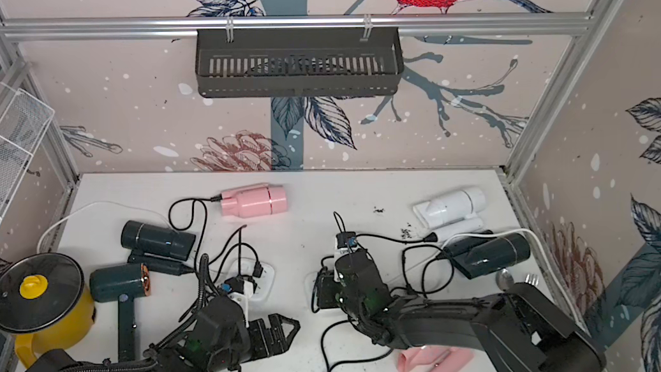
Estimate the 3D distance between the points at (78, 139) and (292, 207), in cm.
57.6
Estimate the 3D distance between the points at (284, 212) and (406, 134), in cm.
38.1
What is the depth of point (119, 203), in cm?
118.1
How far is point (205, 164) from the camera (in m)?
1.258
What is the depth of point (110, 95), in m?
1.089
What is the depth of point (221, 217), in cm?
113.0
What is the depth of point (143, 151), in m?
1.228
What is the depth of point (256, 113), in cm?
114.1
